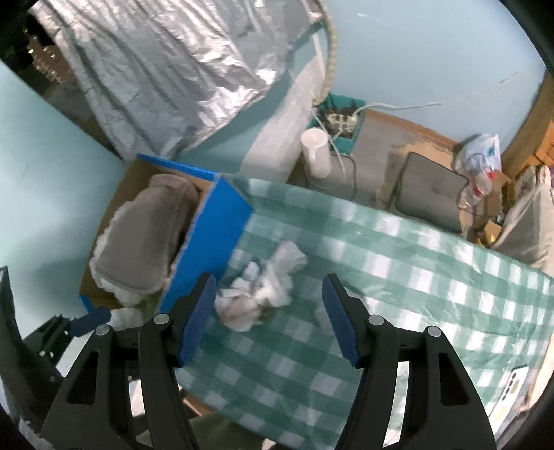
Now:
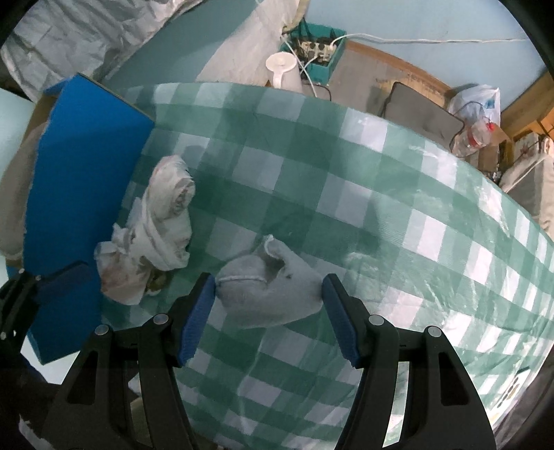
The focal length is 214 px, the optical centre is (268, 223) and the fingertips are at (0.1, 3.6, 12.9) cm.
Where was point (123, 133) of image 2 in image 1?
[238, 216]
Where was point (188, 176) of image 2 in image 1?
[303, 254]
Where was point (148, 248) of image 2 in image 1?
[272, 293]
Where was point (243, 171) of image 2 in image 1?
[322, 250]
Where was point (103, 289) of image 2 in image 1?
[223, 320]
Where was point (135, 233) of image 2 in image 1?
[263, 284]
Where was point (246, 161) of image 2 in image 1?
[324, 244]
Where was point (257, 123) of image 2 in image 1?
[329, 222]
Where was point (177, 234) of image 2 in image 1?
[287, 285]
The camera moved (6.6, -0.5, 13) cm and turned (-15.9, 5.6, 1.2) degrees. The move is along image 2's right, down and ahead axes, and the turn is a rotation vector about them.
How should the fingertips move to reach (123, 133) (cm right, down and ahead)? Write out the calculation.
In image 1: (238, 216)
Lens distortion: too large to triangulate
Estimated depth ≈ 15.6 cm
Right of the camera ≈ -13.8 cm
Down from the camera ≈ -8.7 cm
Offset = (right, down, depth) - fingertips = (-13.8, -8.7, 15.6) - (0.1, 3.6, 12.9) = (-13.9, -12.3, 2.7) cm
Would closing now pinch that exact spot? no
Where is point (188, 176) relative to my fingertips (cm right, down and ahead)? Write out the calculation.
In image 1: (303, 254)
Lens distortion: small
Without the rotation = (303, 254) rotated by (15.9, -5.6, -1.2) degrees = (282, 194)
Disparity in x = 282 - 188 = 94 px
Pixels from centre = 282 - 268 = 14 px
Depth = (focal length * move right - pixels from centre * move ahead) / disparity = (214 * 6.6 - 14 * 13) / 94 = (1412.4 - 182) / 94 = 1230.4 / 94 = 13.1 cm
Right of the camera ≈ -5.2 cm
Down from the camera ≈ -3.1 cm
Offset = (right, down, depth) - fingertips = (-5.2, -3.1, 13.1) - (0.1, 3.6, 12.9) = (-5.3, -6.7, 0.2) cm
Would closing now pinch that exact spot? no
